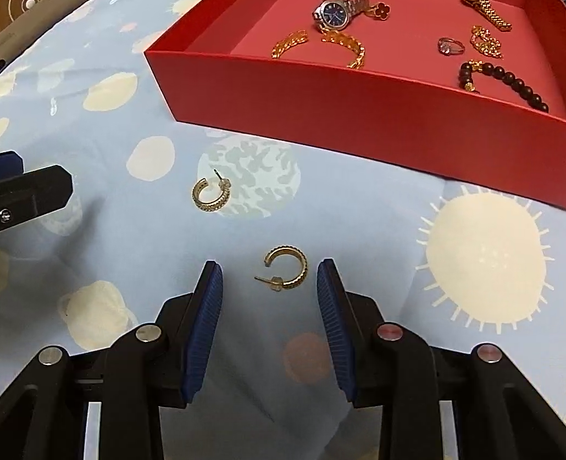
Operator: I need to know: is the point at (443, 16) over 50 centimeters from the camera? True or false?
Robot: false
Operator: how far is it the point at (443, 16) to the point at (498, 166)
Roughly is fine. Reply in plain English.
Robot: I'd say 17 centimeters.
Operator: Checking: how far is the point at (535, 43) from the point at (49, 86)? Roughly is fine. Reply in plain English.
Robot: Roughly 42 centimeters.
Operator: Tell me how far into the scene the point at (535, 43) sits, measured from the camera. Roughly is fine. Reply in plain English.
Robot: Approximately 18 centimeters.
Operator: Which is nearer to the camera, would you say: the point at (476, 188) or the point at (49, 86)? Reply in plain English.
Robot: The point at (476, 188), by the look of it.
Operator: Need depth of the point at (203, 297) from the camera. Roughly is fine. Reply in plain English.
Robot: Depth: 10 centimeters.
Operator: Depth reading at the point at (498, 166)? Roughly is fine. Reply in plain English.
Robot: 12 centimeters.
